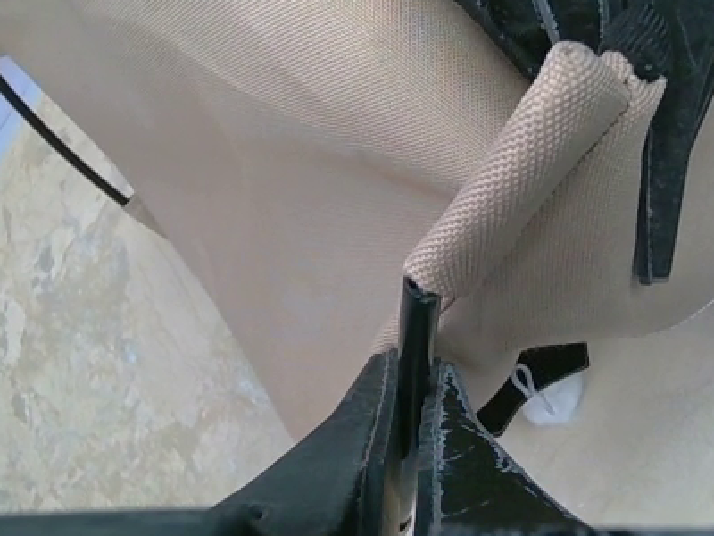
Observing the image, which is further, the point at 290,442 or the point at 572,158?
the point at 290,442

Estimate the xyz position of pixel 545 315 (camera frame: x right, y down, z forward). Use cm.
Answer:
(3.8, 0.9, 13.6)

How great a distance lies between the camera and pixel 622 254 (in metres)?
0.13

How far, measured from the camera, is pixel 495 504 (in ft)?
0.24

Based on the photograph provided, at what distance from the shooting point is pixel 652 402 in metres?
0.42

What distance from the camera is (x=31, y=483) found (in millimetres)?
547

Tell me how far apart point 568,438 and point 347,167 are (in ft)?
1.08

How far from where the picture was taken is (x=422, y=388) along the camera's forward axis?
123 millimetres

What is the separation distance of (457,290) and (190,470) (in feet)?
1.44

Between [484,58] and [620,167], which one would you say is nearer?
[620,167]

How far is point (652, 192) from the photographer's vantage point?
0.12 m

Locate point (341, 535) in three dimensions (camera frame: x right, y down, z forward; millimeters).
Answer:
(-1, 25, 66)

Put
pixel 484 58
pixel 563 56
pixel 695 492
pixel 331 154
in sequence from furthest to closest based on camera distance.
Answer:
pixel 695 492
pixel 331 154
pixel 484 58
pixel 563 56

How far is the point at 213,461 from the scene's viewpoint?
1.662 ft

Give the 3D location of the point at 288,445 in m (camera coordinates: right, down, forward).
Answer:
(-0.046, 0.123, 0.493)

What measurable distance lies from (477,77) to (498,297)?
0.152 ft

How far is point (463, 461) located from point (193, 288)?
47.3cm

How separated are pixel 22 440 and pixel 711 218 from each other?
0.54 metres

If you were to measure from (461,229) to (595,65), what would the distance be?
0.107ft

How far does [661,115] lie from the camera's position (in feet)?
0.36

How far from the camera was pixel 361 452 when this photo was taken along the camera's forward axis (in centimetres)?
9.4

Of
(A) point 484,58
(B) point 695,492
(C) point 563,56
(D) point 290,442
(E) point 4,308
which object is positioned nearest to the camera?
(C) point 563,56

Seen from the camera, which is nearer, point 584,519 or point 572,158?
point 572,158
